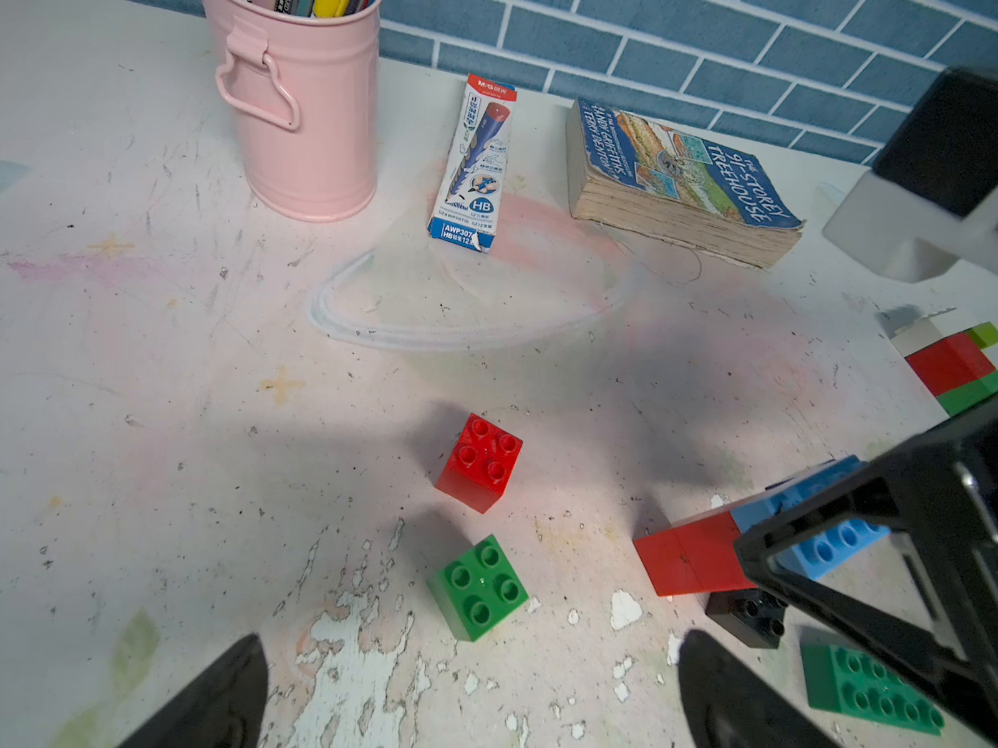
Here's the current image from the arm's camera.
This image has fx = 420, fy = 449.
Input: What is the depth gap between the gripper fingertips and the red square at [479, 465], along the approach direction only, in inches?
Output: Around 4.5in forward.
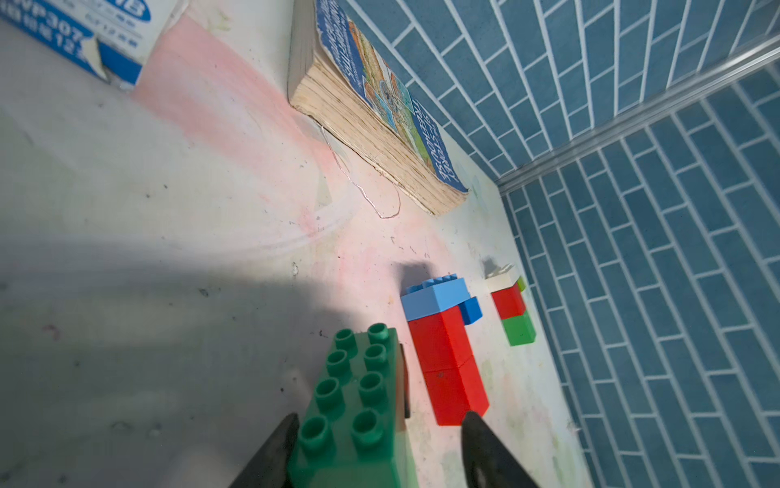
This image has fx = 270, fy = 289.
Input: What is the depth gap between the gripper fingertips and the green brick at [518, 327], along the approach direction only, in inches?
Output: Around 9.3in forward.
